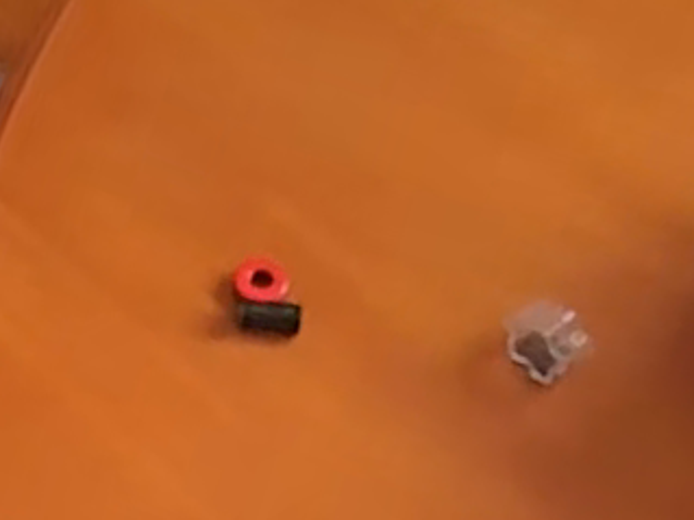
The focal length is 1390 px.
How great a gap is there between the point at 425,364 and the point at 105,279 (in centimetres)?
13.2

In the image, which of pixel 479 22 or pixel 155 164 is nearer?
pixel 155 164

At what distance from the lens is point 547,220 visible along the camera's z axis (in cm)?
59.5

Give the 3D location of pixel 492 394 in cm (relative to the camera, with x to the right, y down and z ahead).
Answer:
(5.7, 5.3, 55.0)

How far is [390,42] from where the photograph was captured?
64.6cm

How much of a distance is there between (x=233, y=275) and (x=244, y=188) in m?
0.04

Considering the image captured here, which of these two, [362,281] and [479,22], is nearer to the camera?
[362,281]

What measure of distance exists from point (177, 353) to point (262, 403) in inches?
1.53

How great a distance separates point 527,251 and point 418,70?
0.350 feet

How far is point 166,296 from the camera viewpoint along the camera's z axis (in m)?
0.55

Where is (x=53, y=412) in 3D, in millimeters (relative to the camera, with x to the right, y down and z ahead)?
(-110, 57, 516)

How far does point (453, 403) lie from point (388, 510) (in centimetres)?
5.3

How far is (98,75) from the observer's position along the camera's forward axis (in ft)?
2.02

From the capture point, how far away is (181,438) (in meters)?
0.52

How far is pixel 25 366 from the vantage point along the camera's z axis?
52.7cm

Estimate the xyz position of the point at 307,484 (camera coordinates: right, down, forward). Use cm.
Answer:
(-1.5, 8.4, 52.1)

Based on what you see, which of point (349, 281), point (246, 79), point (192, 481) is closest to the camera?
point (192, 481)

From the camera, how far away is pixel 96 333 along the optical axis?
540 millimetres

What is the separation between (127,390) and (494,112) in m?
0.21

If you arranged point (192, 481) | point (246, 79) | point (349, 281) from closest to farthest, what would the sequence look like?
point (192, 481)
point (349, 281)
point (246, 79)

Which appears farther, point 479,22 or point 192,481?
point 479,22

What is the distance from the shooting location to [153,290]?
21.86 inches

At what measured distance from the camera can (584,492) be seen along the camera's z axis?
0.53m
